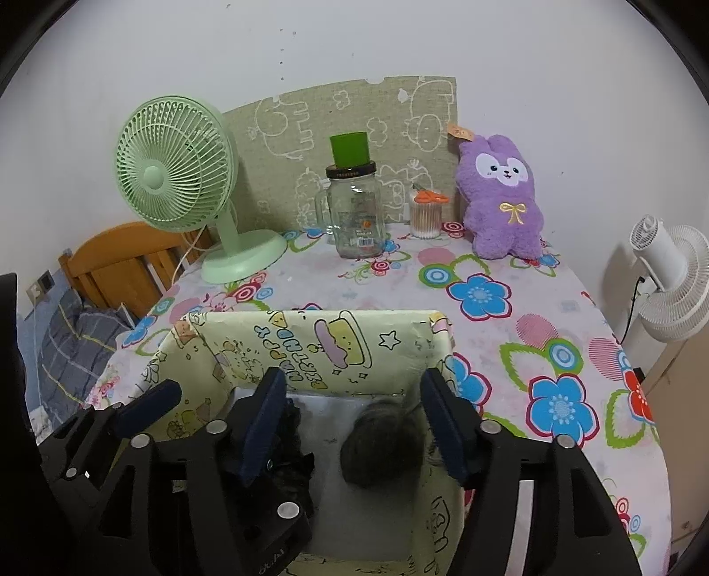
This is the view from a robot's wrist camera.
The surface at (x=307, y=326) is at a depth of 0.172 m.
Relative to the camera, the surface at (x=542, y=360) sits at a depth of 0.218 m.
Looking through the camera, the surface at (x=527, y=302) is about 0.285 m away.
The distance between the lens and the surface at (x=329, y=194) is 0.361 m.
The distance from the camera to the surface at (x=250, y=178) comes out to 0.487 m.
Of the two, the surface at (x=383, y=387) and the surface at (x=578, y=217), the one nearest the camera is the surface at (x=383, y=387).
